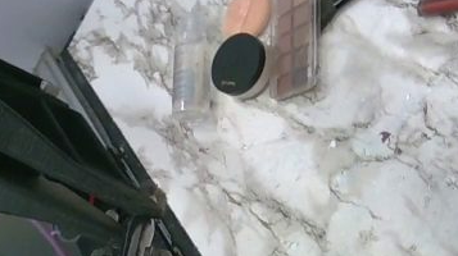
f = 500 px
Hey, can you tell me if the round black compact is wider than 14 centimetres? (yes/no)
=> No
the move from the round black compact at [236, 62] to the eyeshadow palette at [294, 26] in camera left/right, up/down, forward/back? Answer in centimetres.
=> right 5.0, up 2.7, back 2.8
